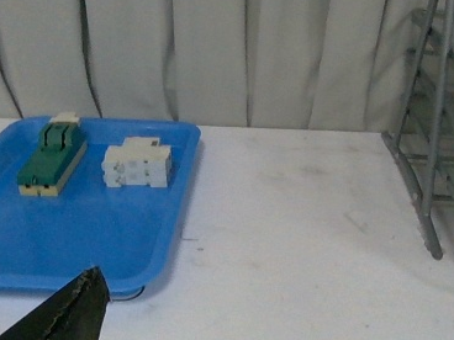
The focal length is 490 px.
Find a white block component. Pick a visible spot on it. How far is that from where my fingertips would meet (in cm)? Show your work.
Where the fingertips would meet: pixel (296, 274), depth: about 10.2 cm
White block component: pixel (140, 163), depth: about 57.0 cm
Forward = object depth - fingertip depth = 57.0 - 10.2 = 46.8 cm
Right of the fingertips: about -14.0 cm
Down from the fingertips: about -3.0 cm
Distance = sqrt(forward^2 + right^2 + down^2) = sqrt(46.8^2 + (-14.0)^2 + (-3.0)^2) = 48.9 cm
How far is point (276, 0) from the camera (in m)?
0.62
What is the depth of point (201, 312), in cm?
43.2
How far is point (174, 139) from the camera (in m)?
0.67
